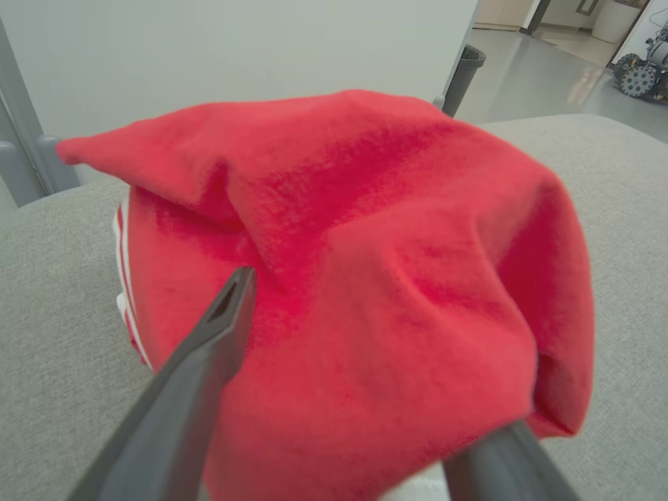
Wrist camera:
**Question:** Say how far the seat at x=17, y=335 is from the spot at x=390, y=50. (Unit: inches) Use a full sentence.
**Answer:** The 3D distance between the seat at x=17, y=335 and the spot at x=390, y=50 comes to 33.9 in.

**Question:** Can you estimate how far the spot at x=165, y=46 is from the spot at x=343, y=61, in inches? Use a full sentence.
**Answer:** The spot at x=165, y=46 lies at a distance from the spot at x=343, y=61 of about 14.7 in.

**Question:** Let me know whether the spot at x=76, y=370 is farther from the camera than 5.3 in. Yes or no?
**Answer:** yes

